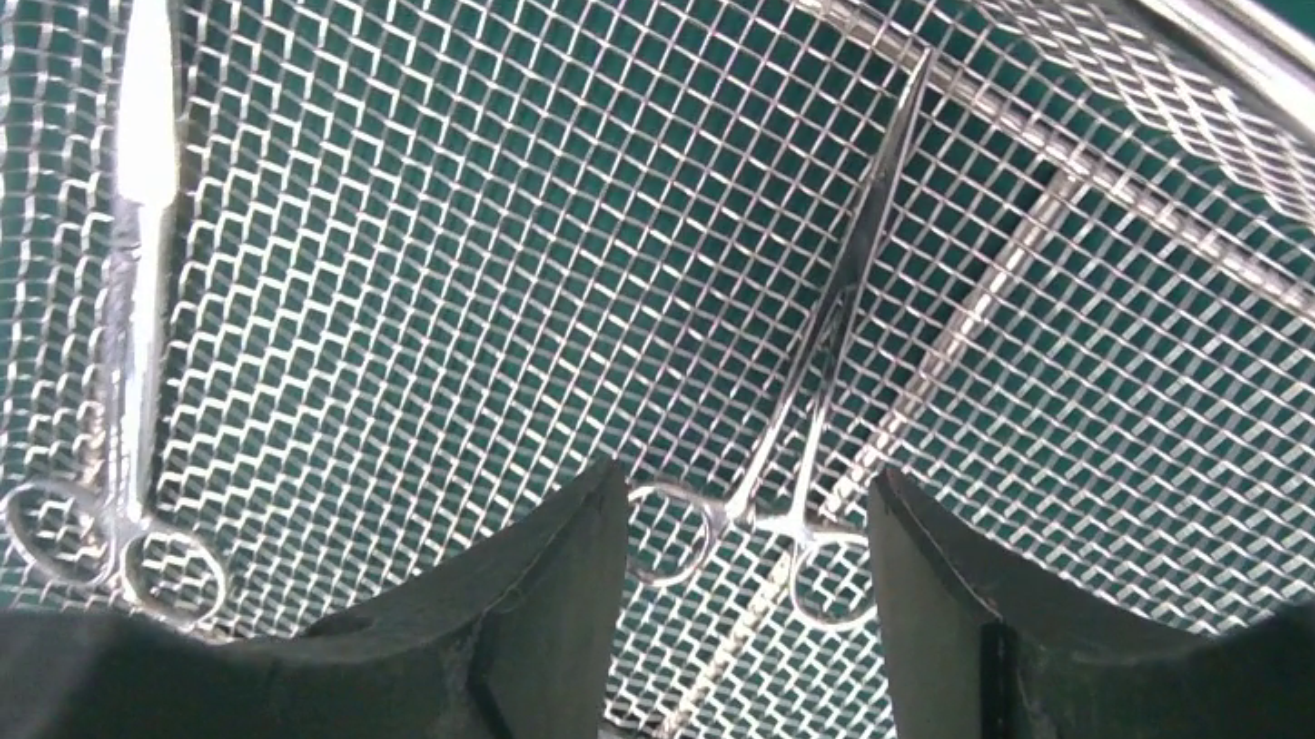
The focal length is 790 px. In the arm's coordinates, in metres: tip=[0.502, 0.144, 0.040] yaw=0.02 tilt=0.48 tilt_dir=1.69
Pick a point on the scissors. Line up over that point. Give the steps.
Scissors: pixel (816, 531)
Where the gripper would land: (751, 437)
Error right in the image ≈ 0.015 m
Error up in the image ≈ -0.024 m
Image right, in the arm's axes = (cos(yaw), sin(yaw)) = (cos(0.02), sin(0.02)) = (1.000, 0.020)
Image up, in the arm's axes = (-sin(yaw), cos(yaw)) = (-0.020, 1.000)
Move = error right × image right + error up × image up = 0.015 × (1.000, 0.020) + (-0.024) × (-0.020, 1.000) = (0.015, -0.024) m
Target = tip + move = (0.502, 0.144) + (0.015, -0.024) = (0.517, 0.120) m
Distance to move = √(0.015² + (-0.024)²) = 0.028 m
Lined up before moving (within 0.02 m)? 0.028 ≥ 0.02, so no
